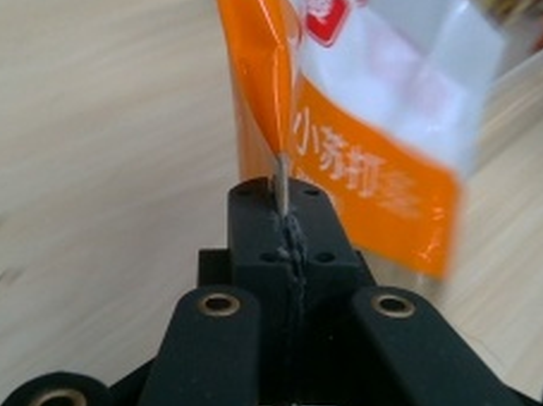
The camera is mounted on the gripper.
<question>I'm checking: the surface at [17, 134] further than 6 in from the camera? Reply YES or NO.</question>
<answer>YES.</answer>
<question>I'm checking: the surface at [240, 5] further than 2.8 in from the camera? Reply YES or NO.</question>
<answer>YES.</answer>
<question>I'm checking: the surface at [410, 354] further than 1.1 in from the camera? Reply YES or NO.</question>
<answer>YES.</answer>
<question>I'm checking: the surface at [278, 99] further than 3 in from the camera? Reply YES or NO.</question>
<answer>YES.</answer>
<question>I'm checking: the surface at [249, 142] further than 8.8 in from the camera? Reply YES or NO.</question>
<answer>NO.</answer>
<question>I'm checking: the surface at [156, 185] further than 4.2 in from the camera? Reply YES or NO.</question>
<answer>YES.</answer>
